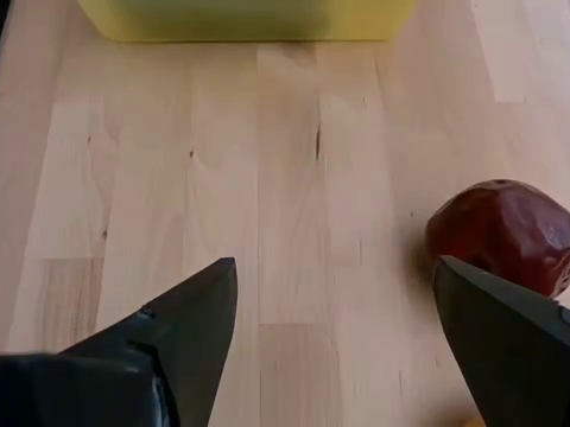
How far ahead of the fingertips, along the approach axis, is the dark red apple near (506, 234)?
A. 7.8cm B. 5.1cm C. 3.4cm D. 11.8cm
A

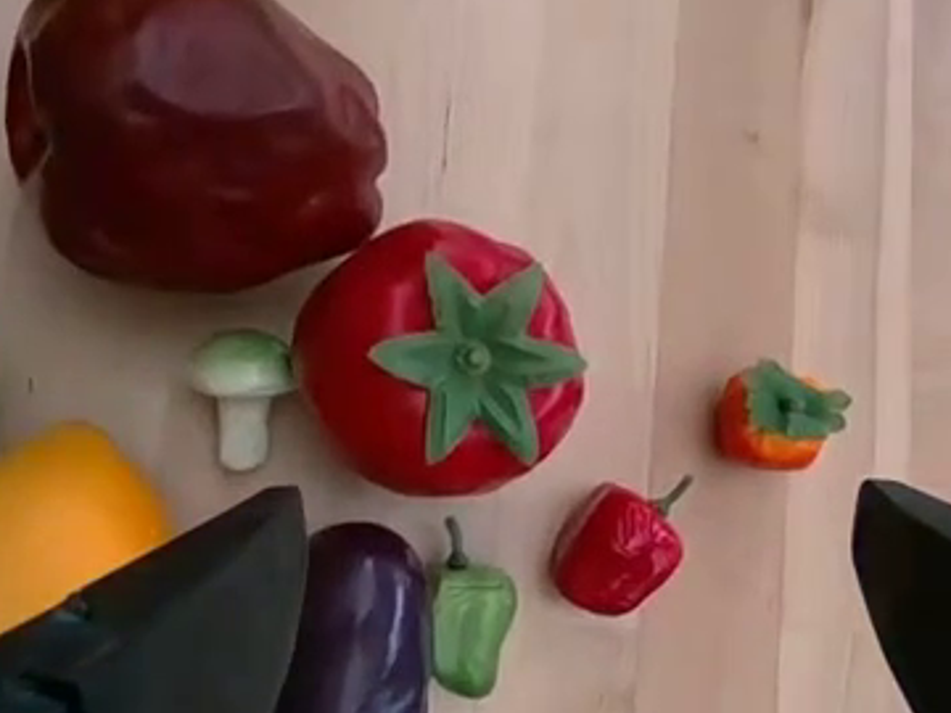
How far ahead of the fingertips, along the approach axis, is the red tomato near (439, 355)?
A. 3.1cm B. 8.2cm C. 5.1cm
B

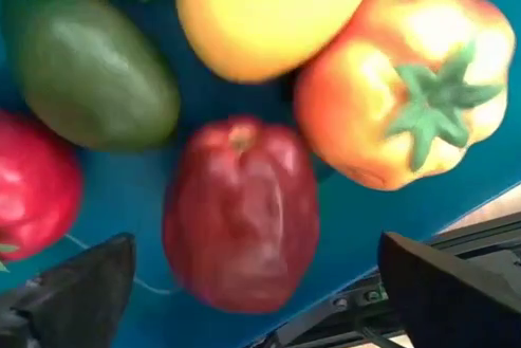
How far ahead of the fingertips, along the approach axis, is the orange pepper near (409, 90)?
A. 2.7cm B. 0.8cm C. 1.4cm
A

